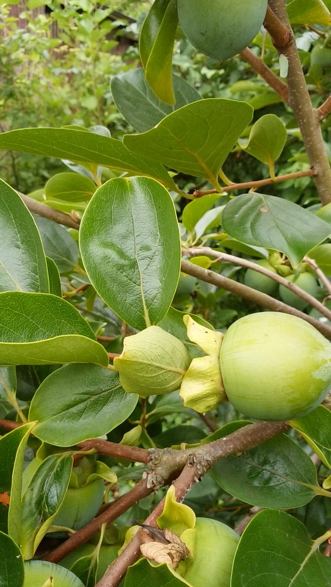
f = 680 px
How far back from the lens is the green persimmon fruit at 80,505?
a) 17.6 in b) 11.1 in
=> a
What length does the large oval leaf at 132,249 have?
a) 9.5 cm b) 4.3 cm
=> a
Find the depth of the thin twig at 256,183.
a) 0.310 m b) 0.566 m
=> b
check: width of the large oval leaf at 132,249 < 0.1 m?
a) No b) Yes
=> b
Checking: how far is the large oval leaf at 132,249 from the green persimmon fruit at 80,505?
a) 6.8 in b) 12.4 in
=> a
